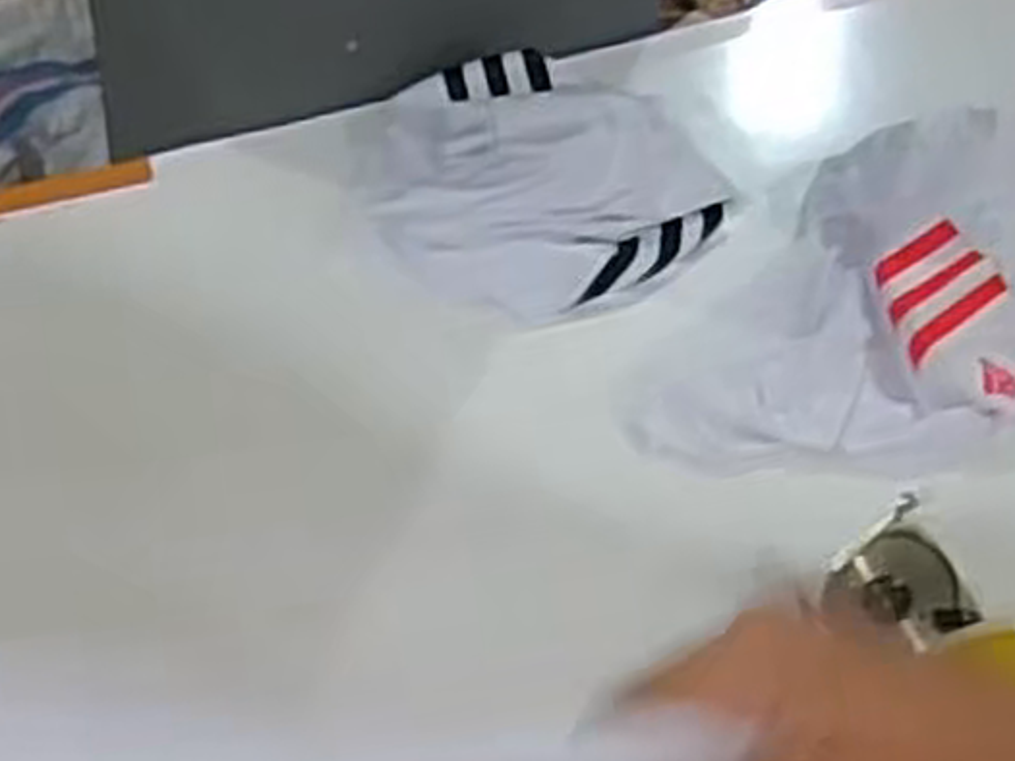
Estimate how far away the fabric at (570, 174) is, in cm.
93.1
